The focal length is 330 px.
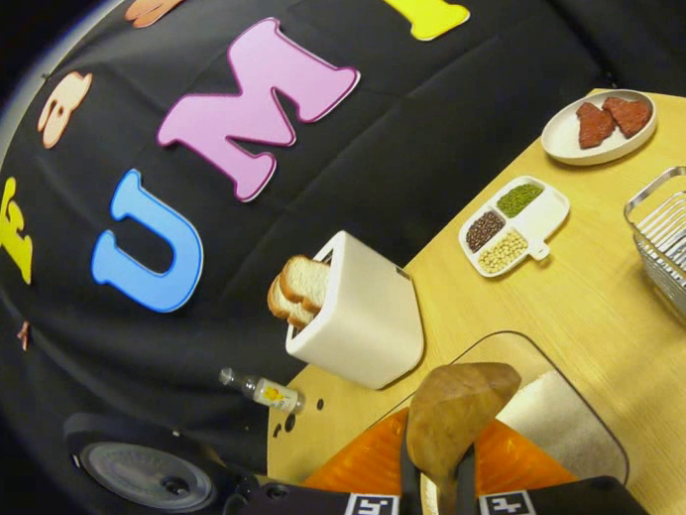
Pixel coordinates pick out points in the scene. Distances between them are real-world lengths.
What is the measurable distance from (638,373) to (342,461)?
0.253 metres

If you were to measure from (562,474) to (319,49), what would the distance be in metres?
0.773

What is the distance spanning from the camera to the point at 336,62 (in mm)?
560

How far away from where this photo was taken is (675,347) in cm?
13.8

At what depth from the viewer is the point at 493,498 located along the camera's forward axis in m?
0.054

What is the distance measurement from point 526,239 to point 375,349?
0.847ft

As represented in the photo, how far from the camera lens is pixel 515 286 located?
0.348 metres

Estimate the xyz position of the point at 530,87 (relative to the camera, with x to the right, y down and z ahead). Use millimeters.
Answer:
(422, -494, 579)

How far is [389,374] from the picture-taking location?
0.426 metres

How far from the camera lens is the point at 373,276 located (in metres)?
0.470

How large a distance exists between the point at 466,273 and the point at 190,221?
59.6 centimetres

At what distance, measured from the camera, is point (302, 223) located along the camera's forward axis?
0.686m

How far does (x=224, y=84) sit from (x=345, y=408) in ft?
2.516

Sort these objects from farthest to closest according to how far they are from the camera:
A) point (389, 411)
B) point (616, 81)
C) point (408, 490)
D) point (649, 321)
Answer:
1. point (616, 81)
2. point (389, 411)
3. point (649, 321)
4. point (408, 490)

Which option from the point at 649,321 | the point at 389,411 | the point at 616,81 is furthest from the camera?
the point at 616,81

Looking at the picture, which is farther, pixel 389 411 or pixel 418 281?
pixel 418 281

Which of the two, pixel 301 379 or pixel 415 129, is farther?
pixel 301 379

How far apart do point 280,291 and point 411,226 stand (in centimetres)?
38.2

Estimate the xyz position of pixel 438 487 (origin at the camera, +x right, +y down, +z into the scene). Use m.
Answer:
(0.024, 0.085, 0.074)

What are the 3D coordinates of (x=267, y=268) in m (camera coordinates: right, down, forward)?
(-0.176, 0.026, 0.717)

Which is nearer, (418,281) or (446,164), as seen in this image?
(418,281)

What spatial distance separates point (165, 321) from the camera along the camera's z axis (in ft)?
2.456

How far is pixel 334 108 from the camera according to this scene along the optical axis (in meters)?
0.600
